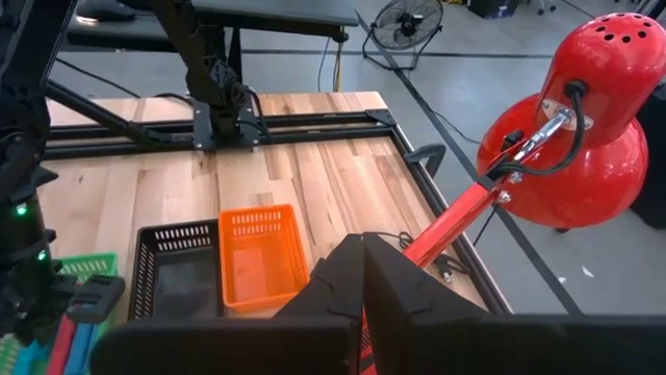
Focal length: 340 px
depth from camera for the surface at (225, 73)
~57.0 centimetres.

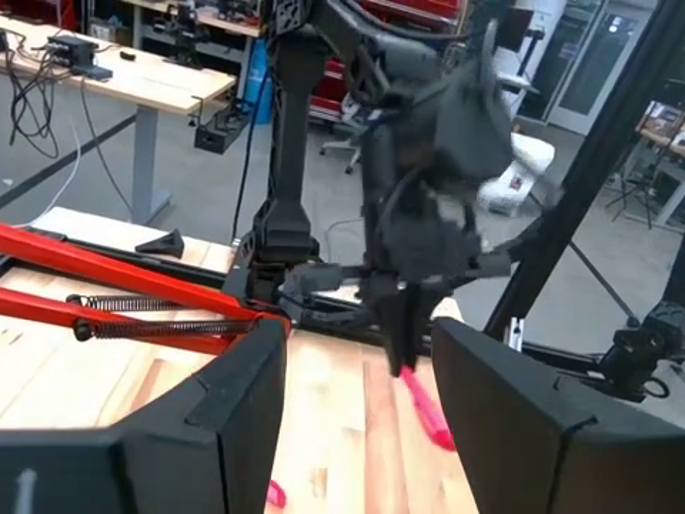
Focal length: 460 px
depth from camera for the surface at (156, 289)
~25.1 centimetres.

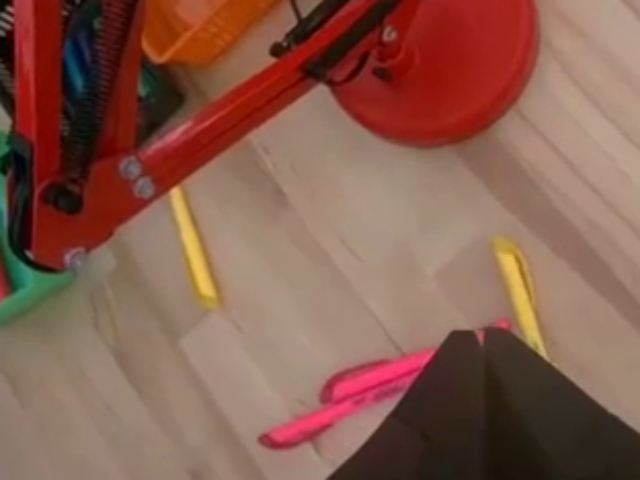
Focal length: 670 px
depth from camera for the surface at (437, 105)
~42.2 centimetres.

